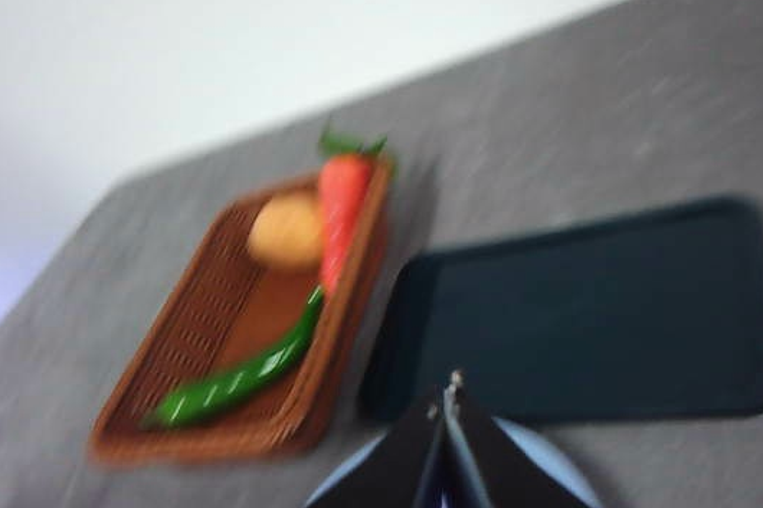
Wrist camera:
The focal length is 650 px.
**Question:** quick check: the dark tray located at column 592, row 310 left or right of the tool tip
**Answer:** right

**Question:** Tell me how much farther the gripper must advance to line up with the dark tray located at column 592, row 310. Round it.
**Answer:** 27 centimetres

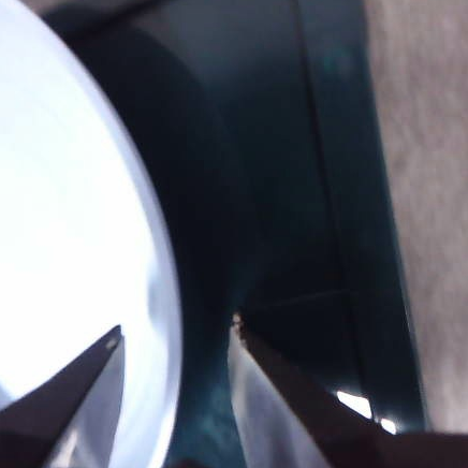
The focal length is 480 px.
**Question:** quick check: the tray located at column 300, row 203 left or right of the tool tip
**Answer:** right

